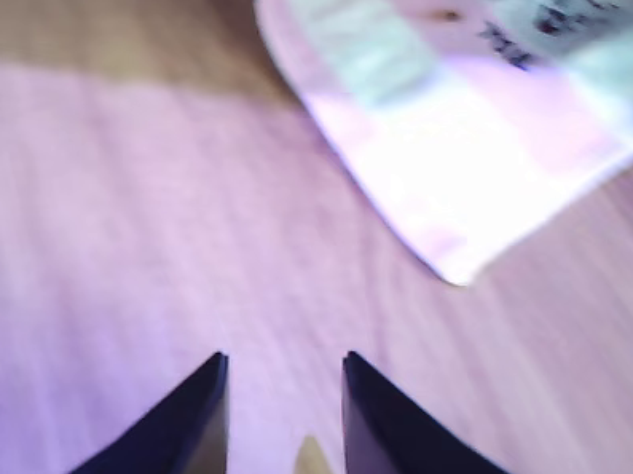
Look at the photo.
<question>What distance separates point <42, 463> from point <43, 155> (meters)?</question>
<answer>Somewhere around 0.090 m.</answer>
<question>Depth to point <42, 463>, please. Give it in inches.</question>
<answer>Looks like 6.8 in.</answer>
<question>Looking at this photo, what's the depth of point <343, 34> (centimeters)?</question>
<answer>Somewhere near 22.7 cm.</answer>
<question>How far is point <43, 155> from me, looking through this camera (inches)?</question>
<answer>It's about 8.4 in away.</answer>
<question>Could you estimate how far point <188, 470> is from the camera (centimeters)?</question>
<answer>I'd say 9.5 cm.</answer>
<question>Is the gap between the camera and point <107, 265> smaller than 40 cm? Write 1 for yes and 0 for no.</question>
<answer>1</answer>
